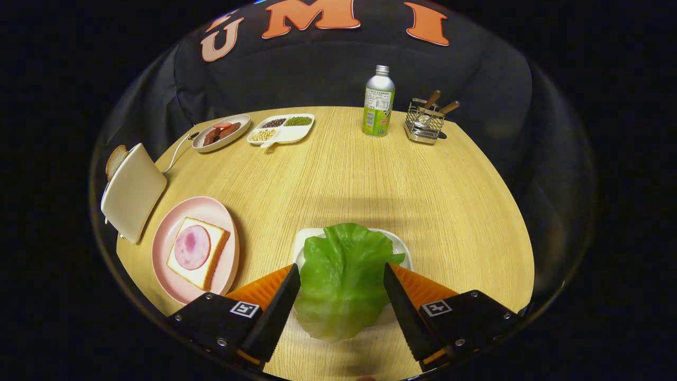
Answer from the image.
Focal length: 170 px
Weighing the leafy greens seen at (344, 281) against the wooden counter seen at (338, 174) for camera distance, the nearer is the leafy greens.
Weighing the bottle seen at (378, 105) against the spot at pixel (243, 142) for camera distance, the nearer is the bottle seen at (378, 105).
Weighing the spot at pixel (239, 230) against the spot at pixel (242, 97) for camera distance, the nearer is the spot at pixel (239, 230).
Weighing the spot at pixel (454, 117) against the spot at pixel (217, 174) for camera distance, the nearer is the spot at pixel (217, 174).
Weighing the spot at pixel (350, 257) against the spot at pixel (424, 112) for camera distance, the nearer is the spot at pixel (350, 257).
